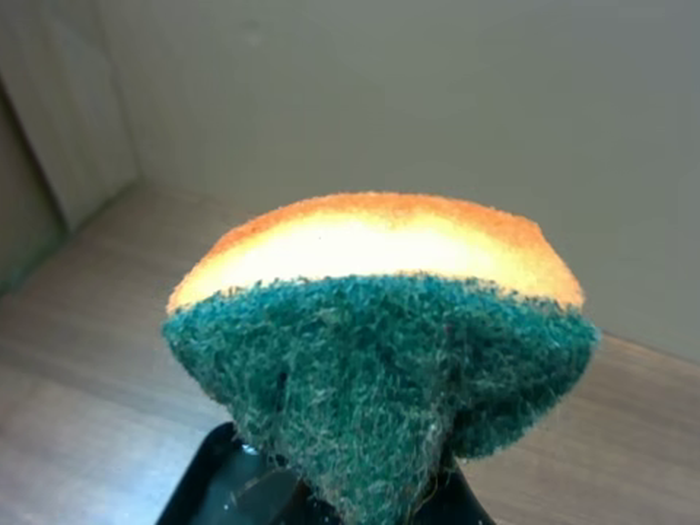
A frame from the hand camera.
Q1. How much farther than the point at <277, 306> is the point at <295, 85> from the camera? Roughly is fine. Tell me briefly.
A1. Just about 41 centimeters.

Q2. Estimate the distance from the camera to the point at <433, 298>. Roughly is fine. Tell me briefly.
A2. It's 6 centimeters away.

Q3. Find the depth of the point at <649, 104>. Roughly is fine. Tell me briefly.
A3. It's roughly 35 centimeters from the lens.

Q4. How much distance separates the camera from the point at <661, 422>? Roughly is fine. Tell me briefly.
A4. 45 centimeters from the camera.

